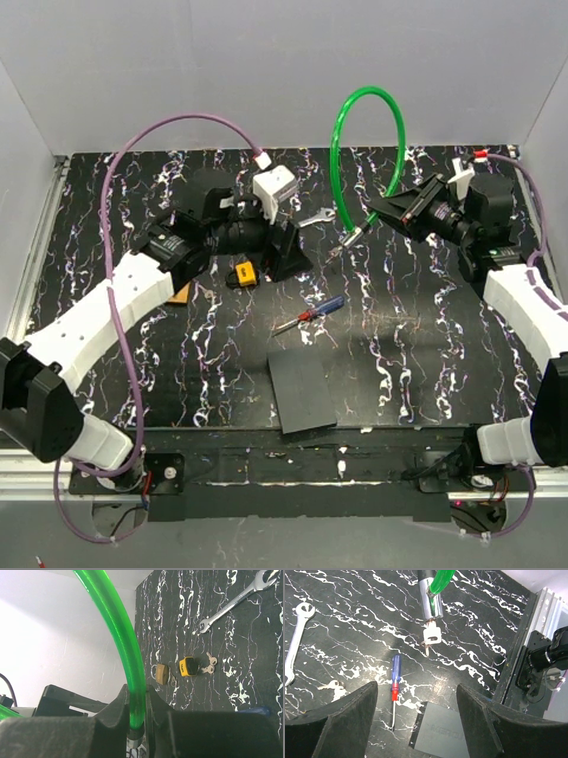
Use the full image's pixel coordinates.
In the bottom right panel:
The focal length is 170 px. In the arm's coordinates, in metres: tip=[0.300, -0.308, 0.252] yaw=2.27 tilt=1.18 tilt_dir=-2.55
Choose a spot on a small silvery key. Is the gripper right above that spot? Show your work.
Small silvery key: at (432, 634)
Going straight down, the gripper lands at: (389, 703)
Error right in the picture ≈ 0.018 m
Error up in the picture ≈ 0.054 m
Picture right, in the arm's axes = (cos(yaw), sin(yaw)) = (cos(2.27), sin(2.27)) = (-0.644, 0.765)
Picture up, in the arm's axes = (-sin(yaw), cos(yaw)) = (-0.765, -0.644)
Move = error right · picture right + error up · picture up = 0.018 · (-0.644, 0.765) + 0.054 · (-0.765, -0.644) = (-0.053, -0.021) m
Target = tip + move = (0.300, -0.308) + (-0.053, -0.021) = (0.247, -0.329) m
Distance to move = √((-0.053)² + (-0.021)²) = 0.057 m
Lined up (within 0.02 m)? 0.057 ≥ 0.02, so no
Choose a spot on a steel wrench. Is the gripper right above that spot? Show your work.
Steel wrench: at (292, 646)
Going straight down, the gripper lands at: (389, 703)
Error right in the picture ≈ -0.203 m
Error up in the picture ≈ 0.108 m
Picture right, in the arm's axes = (cos(yaw), sin(yaw)) = (cos(2.27), sin(2.27)) = (-0.644, 0.765)
Picture up, in the arm's axes = (-sin(yaw), cos(yaw)) = (-0.765, -0.644)
Move = error right · picture right + error up · picture up = -0.203 · (-0.644, 0.765) + 0.108 · (-0.765, -0.644) = (0.048, -0.225) m
Target = tip + move = (0.300, -0.308) + (0.048, -0.225) = (0.348, -0.533) m
Distance to move = √(0.048² + (-0.225)²) = 0.230 m
Lined up (within 0.02 m)? 0.230 ≥ 0.02, so no
